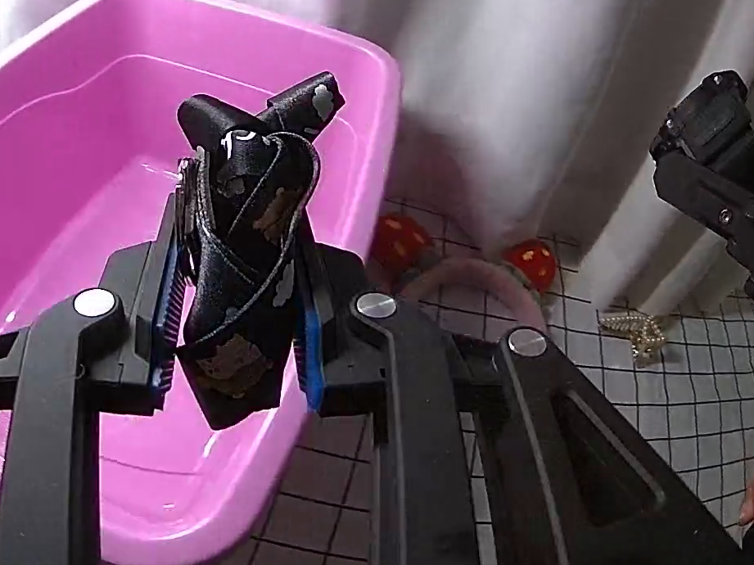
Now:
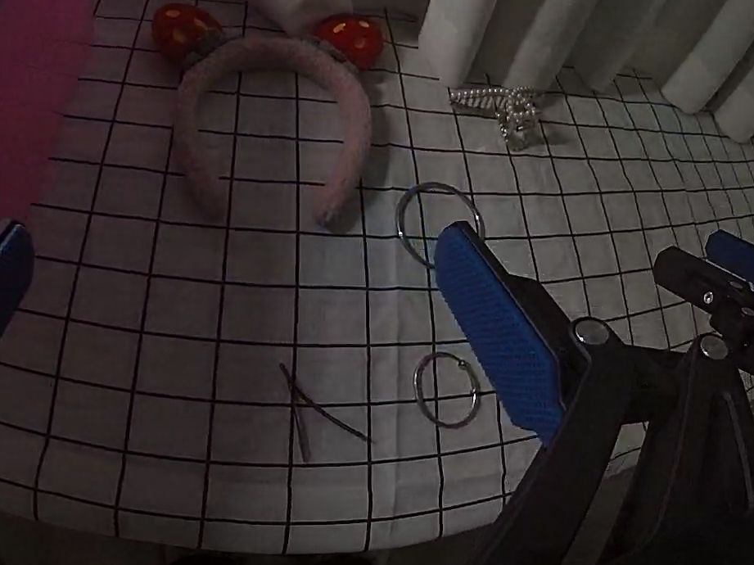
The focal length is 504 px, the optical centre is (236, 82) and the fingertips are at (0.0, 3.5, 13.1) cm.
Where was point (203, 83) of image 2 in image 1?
[418, 294]
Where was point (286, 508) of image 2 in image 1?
out of view
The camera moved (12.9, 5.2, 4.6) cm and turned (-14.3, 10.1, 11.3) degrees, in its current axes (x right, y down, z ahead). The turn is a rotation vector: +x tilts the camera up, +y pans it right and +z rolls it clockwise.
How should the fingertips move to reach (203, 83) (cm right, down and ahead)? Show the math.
Match in image 1: (418, 294)
Lens distortion: too large to triangulate
Depth ≈ 38.3 cm
Right of the camera = (x - centre x) × depth / focal length = (203 - 236) × 38.3 / 504 = -2.5 cm
Down from the camera = (y - centre y) × depth / focal length = (83 - 82) × 38.3 / 504 = 0.1 cm
From the fingertips = (right, down, depth) - fingertips = (-2.5, 0.1, 38.3) - (0.0, 3.5, 13.1) = (-2.5, -3.4, 25.2) cm
Is that point where the fingertips would close? no
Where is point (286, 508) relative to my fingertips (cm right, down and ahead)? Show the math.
Match in image 1: out of view, so can't triangulate
Depth ≈ 20.6 cm
Right of the camera ≈ 2.8 cm
Down from the camera ≈ 23.9 cm
From the fingertips = (right, down, depth) - fingertips = (2.8, 23.9, 20.6) - (0.0, 3.5, 13.1) = (2.8, 20.4, 7.5) cm
Is that point where the fingertips would close? no
